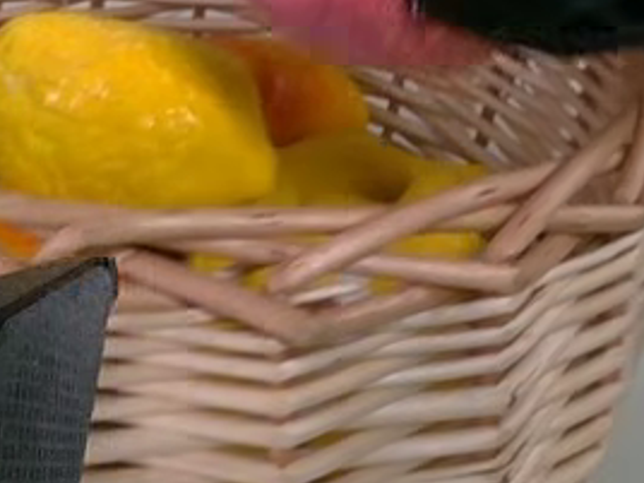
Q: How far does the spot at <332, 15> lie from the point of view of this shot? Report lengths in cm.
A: 16.7 centimeters
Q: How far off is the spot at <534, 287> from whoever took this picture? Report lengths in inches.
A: 5.7 inches
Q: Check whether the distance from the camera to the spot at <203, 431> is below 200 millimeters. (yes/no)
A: yes
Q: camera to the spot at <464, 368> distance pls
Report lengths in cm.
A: 14.8 centimeters
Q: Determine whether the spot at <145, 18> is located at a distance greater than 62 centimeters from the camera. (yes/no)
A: no
